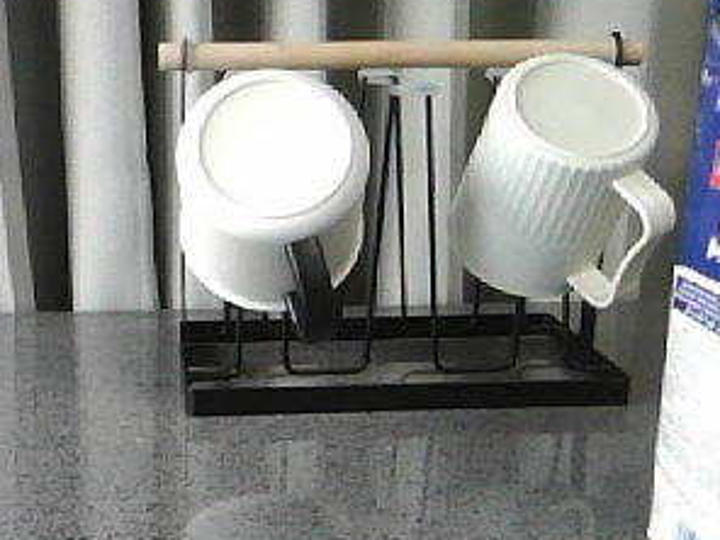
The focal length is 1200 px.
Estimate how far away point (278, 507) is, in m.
0.483
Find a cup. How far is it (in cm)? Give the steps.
Location: (550, 178)
Edges: (530, 295), (617, 71)
Size in the image = sqrt((617 - 530)^2 + (295 - 71)^2) = 240 px
Real size ≈ 11.3 cm
Distance = focal length * real size / size in the image = 1200 * 11.3 / 240 = 56.5 cm
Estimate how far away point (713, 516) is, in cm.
39.0
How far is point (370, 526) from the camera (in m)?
0.465
